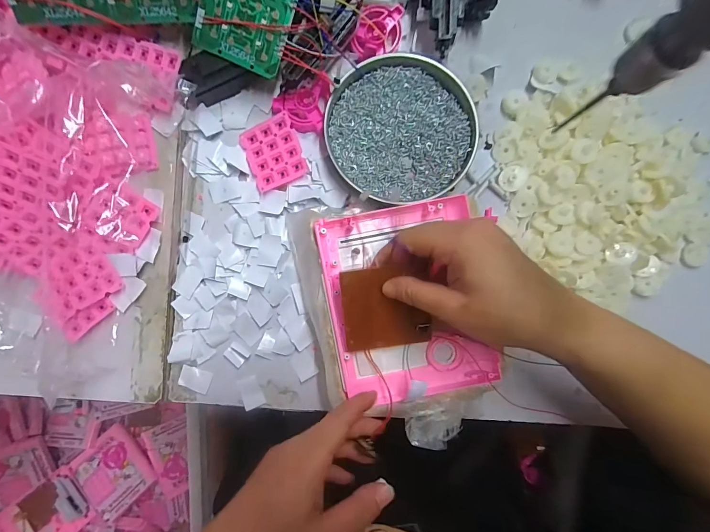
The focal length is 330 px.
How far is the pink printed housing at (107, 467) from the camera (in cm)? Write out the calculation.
Endpoints: (85, 497), (140, 447)
Physical size: about 16.2 cm
Apparent size = sqrt((140 - 85)^2 + (497 - 447)^2) = 74 px
Depth = focal length * physical size / apparent size = 330 * 16.2 / 74 = 72.2 cm
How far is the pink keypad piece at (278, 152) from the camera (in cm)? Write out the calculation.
Endpoints: (261, 122), (287, 184)
Physical size: about 6.3 cm
Apparent size = sqrt((287 - 261)^2 + (184 - 122)^2) = 67 px
Depth = focal length * physical size / apparent size = 330 * 6.3 / 67 = 31.0 cm
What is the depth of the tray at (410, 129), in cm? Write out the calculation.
Endpoints: (323, 129), (478, 129)
Physical size: about 14.4 cm
Apparent size = 478 - 323 = 155 px
Depth = focal length * physical size / apparent size = 330 * 14.4 / 155 = 30.7 cm
